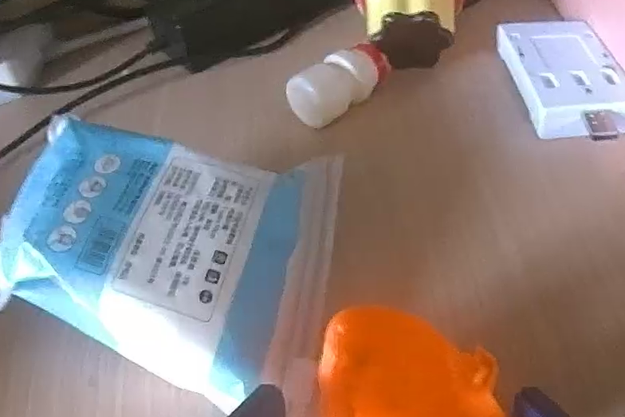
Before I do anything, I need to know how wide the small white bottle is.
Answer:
0.024 m
